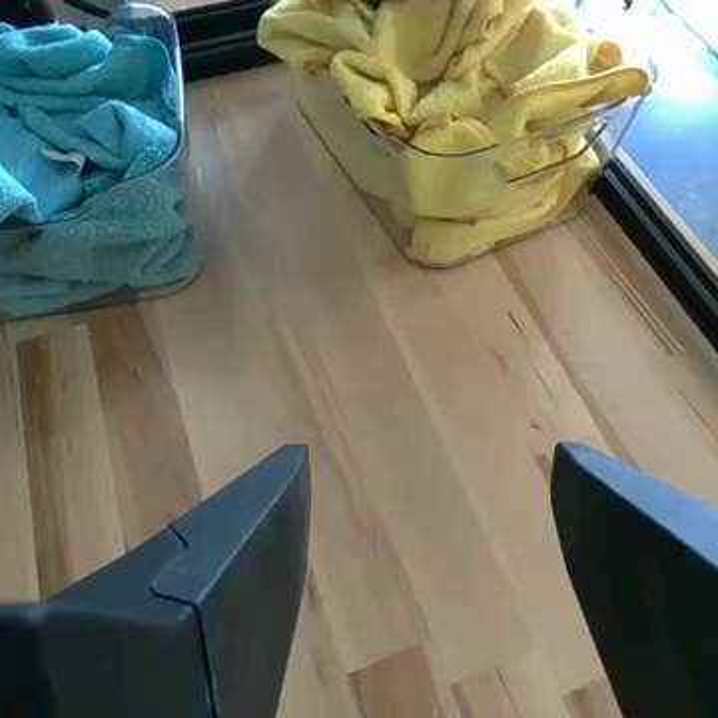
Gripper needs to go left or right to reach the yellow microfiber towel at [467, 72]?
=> Right
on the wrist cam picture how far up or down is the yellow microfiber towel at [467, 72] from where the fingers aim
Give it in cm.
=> 8 centimetres up
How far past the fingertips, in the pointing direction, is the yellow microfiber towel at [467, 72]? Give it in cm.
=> About 31 centimetres
